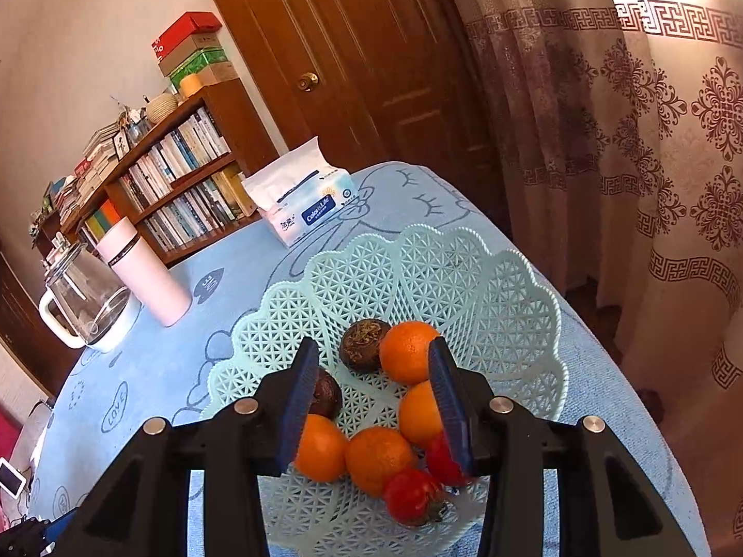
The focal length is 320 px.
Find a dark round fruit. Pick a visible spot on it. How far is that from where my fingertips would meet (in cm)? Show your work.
Where the fingertips would meet: pixel (373, 353), depth ≈ 12.9 cm
Dark round fruit: pixel (361, 341), depth ≈ 20.6 cm
Forward = object depth - fingertip depth = 20.6 - 12.9 = 7.7 cm
Right of the fingertips ≈ -0.7 cm
Down from the fingertips ≈ 1.4 cm
Straight-line distance = √(forward² + right² + down²) = √(7.7² + (-0.7)² + 1.4²) = 7.9 cm
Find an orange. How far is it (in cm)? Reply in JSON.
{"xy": [378, 453], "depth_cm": 13.1}
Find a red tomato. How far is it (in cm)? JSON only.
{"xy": [415, 497], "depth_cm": 10.0}
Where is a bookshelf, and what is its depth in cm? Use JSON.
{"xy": [226, 101], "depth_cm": 93.0}
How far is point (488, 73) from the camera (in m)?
0.703
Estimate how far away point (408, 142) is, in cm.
112.4
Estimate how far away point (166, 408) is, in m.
0.259
